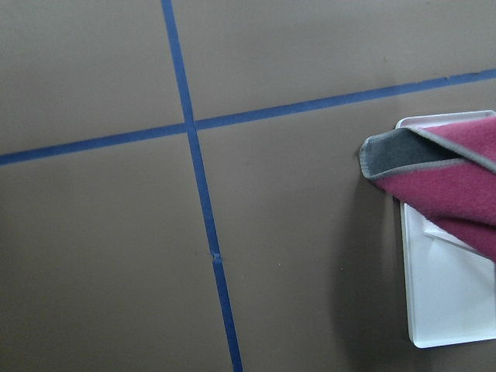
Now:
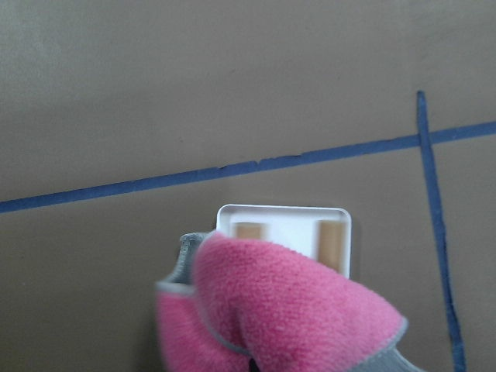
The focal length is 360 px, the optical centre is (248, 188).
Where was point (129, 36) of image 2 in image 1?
out of view
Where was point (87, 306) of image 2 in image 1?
[307, 203]
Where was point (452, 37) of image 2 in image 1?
out of view
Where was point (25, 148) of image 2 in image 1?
[246, 67]
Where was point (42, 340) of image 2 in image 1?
[267, 234]
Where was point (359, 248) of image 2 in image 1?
out of view
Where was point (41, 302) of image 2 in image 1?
[266, 202]
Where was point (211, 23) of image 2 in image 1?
out of view
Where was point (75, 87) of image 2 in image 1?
[291, 12]
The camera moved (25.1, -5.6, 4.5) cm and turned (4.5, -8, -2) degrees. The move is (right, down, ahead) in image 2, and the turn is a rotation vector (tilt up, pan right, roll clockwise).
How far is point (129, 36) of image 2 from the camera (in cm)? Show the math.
In image 1: out of view, so can't triangulate
Depth ≈ 31.3 cm
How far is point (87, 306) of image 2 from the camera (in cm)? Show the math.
In image 1: (307, 203)
Lens distortion: small
Without the rotation = (307, 203) rotated by (-4.5, 8, 2) degrees = (360, 236)
Parallax in x = 360 − 87 = 273 px
Pixels from centre = 360 − 248 = 112 px
Depth = (focal length × move right − pixels from centre × move ahead) ÷ parallax = (360 × 25.1 − 112 × 4.5) ÷ 273 = (9036 − 504) ÷ 273 = 8532 ÷ 273 = 31.3 cm
